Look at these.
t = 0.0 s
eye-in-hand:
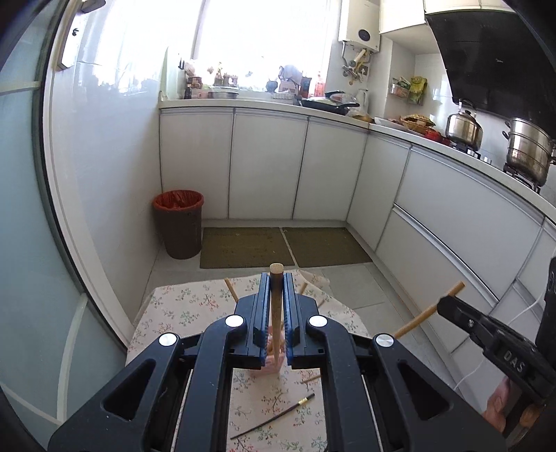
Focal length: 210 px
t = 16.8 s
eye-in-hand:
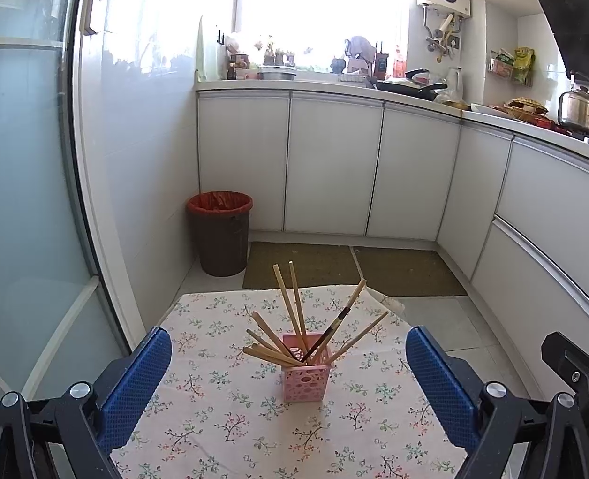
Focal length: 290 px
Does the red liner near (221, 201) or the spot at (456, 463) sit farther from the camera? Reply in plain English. For the red liner near (221, 201) versus the spot at (456, 463), the deeper object is the red liner near (221, 201).
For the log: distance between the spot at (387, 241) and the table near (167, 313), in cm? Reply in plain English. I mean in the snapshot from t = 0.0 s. The distance of the spot at (387, 241) from the table near (167, 313) is about 107.1 centimeters.
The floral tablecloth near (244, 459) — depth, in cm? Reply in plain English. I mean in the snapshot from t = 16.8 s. Looking through the camera, the floral tablecloth near (244, 459) is about 32.9 centimeters away.
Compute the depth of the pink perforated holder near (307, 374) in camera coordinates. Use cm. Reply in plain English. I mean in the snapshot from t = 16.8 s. The distance from the camera to the pink perforated holder near (307, 374) comes out to 39.9 centimeters.
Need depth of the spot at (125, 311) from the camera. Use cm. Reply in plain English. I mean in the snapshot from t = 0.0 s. The estimated depth of the spot at (125, 311) from the camera is 59.6 centimeters.
